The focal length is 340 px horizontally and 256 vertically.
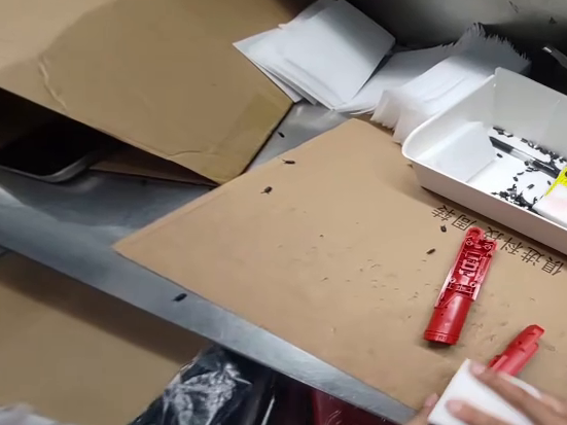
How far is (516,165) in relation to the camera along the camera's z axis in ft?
1.224

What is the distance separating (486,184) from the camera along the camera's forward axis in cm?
36.8

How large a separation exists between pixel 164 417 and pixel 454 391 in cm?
29.7

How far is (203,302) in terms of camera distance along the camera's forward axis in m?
0.390

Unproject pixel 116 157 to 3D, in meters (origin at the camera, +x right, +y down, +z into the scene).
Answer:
(-0.144, -0.067, 0.523)

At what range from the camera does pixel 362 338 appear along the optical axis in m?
0.312

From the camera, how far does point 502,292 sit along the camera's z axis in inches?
11.29

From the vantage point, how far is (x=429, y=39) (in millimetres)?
597

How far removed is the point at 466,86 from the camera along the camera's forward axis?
36.6 cm

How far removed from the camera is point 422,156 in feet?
1.133

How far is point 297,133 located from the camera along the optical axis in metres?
0.598

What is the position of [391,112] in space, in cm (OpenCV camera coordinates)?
(10.9, -15.6, 42.1)

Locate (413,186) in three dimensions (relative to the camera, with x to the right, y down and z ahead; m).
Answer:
(0.129, -0.047, 0.403)
